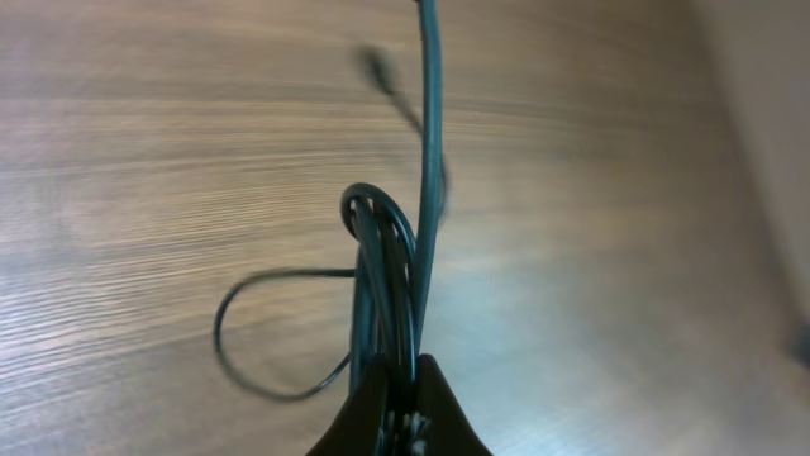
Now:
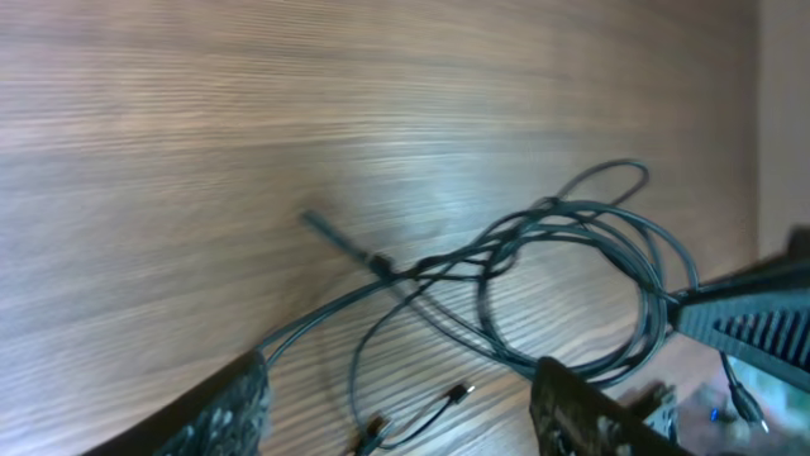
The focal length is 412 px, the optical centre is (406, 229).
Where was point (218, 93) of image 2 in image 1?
[99, 303]
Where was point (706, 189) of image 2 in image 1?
[722, 292]
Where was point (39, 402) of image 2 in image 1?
out of view
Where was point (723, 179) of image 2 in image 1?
[740, 277]
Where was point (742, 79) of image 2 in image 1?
[732, 170]
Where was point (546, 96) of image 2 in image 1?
[495, 233]
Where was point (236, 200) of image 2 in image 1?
[113, 418]
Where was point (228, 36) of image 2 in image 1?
[114, 244]
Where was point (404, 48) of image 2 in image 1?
[318, 218]
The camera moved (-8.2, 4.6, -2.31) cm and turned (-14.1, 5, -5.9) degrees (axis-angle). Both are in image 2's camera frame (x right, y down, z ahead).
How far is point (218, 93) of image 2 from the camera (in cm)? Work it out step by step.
Same point in image 1: (99, 303)
Lens distortion: small
Corrected for the turn = (99, 303) rotated by (14.1, -5, 5.9) degrees = (39, 167)
Shift in x = 39 - 218 = -179 px
Pixels from centre = 39 - 406 = -367 px
Depth = (focal length × move right - pixels from centre × move ahead) / shift = (412 × (-8.2) - (-367) × (-2.31)) / (-179) = (-3378.4 - 847.77) / (-179) = -4226.17 / (-179) = 23.6 cm
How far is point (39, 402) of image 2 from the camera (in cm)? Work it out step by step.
Same point in image 1: out of view, so can't triangulate
Depth ≈ 19.5 cm
